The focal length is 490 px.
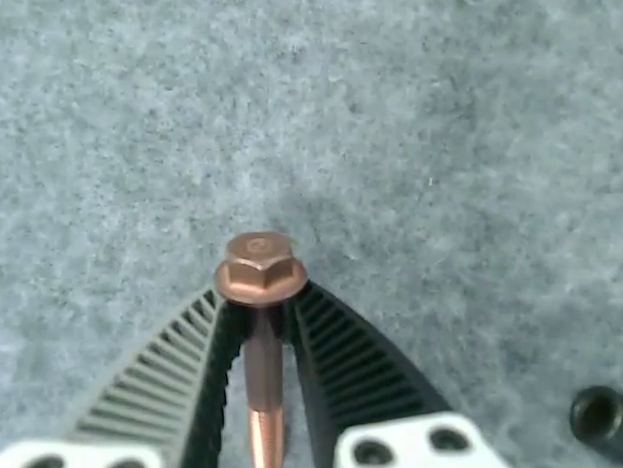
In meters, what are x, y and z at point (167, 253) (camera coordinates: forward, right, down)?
(0.156, -0.047, 0.006)

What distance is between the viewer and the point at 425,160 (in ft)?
0.523

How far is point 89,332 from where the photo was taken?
15.6cm

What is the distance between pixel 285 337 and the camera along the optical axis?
0.120 m

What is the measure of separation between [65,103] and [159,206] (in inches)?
1.68

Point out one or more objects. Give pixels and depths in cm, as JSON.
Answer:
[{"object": "grey felt-covered desk", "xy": [441, 101], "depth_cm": 15.8}, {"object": "copper hex-head bolt", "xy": [264, 278], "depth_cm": 11.0}]

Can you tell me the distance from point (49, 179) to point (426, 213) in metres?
0.121

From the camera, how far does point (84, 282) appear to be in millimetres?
154

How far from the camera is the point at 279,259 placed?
112 mm

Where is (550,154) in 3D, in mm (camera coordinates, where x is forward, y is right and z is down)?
(162, 78, -26)

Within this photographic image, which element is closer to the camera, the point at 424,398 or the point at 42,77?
the point at 424,398

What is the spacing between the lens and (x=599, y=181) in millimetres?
164

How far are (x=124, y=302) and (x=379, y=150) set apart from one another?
0.315 ft

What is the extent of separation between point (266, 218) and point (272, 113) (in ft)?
0.111

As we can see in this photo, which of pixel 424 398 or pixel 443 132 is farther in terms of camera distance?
pixel 443 132

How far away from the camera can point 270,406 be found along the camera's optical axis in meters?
0.129

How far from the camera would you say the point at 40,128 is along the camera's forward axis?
0.149 m

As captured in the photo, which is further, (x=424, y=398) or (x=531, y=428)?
(x=531, y=428)
